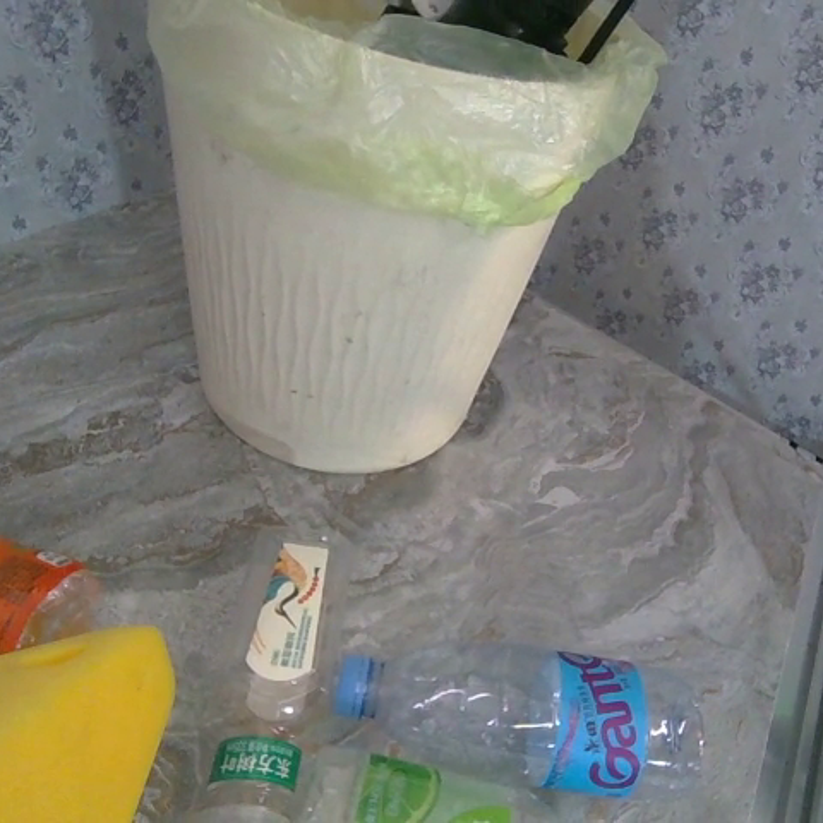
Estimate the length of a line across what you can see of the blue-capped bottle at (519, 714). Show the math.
Physical span ~ 19.5 cm
Edge pixels: (337, 685), (701, 744)
Apparent span = sqrt((701 - 337)**2 + (744 - 685)**2) = 369 px
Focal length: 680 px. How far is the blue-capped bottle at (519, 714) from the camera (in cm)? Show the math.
Depth = focal length * physical span / apparent span = 680 * 19.5 / 369 = 35.9 cm
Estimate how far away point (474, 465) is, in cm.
53.4
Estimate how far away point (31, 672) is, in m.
0.07
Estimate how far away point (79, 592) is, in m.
0.34
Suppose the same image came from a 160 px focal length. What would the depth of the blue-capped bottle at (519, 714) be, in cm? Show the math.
Depth = focal length * physical span / apparent span = 160 * 19.5 / 369 = 8.5 cm
